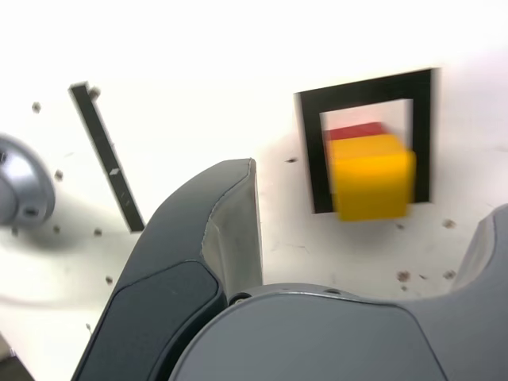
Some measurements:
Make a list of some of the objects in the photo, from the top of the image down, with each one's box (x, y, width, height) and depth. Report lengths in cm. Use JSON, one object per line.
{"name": "black strip", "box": [298, 69, 138, 145], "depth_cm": 22.0}
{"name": "black strip", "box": [70, 83, 74, 149], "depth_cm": 27.9}
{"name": "red block", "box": [326, 122, 61, 18], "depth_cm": 23.1}
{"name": "yellow cube", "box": [328, 134, 87, 87], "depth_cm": 16.7}
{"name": "silver metal round base", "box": [0, 136, 55, 91], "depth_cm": 30.1}

